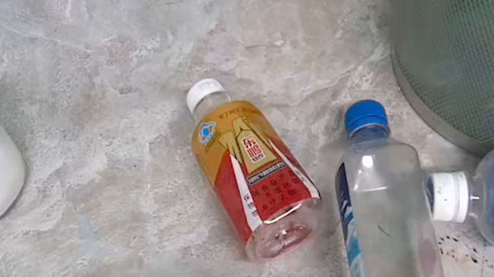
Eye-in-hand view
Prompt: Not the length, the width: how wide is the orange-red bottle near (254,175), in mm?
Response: 54

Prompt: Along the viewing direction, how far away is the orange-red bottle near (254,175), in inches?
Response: 12.7

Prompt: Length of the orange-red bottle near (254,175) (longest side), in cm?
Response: 13.5

